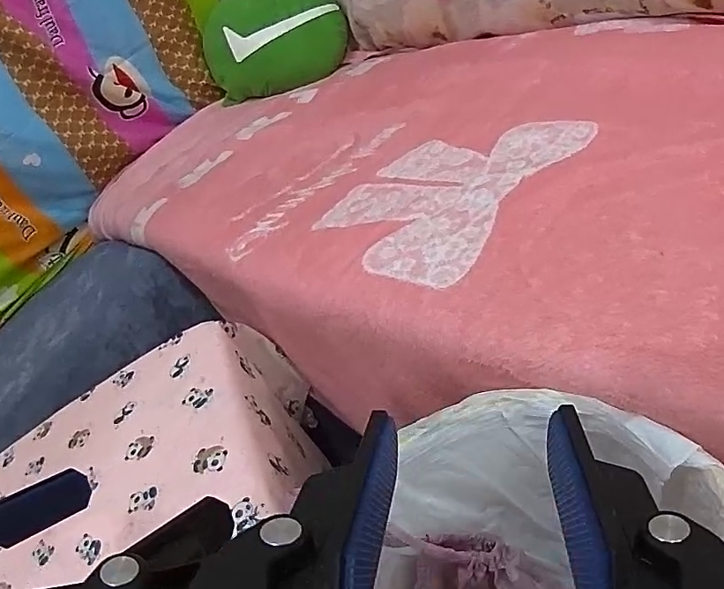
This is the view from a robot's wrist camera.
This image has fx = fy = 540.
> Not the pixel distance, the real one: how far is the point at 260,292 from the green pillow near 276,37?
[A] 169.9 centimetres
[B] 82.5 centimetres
[B] 82.5 centimetres
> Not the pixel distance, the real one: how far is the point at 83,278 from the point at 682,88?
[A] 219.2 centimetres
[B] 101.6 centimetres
[B] 101.6 centimetres
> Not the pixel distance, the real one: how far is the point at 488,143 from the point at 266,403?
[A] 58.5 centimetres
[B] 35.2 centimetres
[B] 35.2 centimetres
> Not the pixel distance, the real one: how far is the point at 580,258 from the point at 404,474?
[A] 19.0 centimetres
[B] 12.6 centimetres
[A] 19.0 centimetres
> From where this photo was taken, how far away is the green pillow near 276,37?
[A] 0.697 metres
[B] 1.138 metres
[B] 1.138 metres
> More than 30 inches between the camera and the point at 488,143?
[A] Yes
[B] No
[B] No
